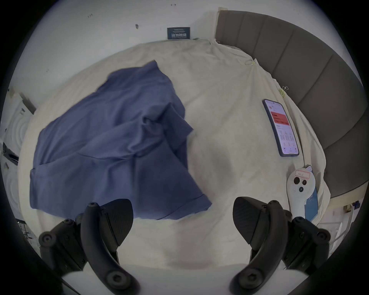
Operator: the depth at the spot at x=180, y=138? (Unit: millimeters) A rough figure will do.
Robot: 177 millimeters
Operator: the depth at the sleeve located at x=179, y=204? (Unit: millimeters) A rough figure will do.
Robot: 138 millimeters
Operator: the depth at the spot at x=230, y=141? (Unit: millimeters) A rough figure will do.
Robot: 187 millimeters
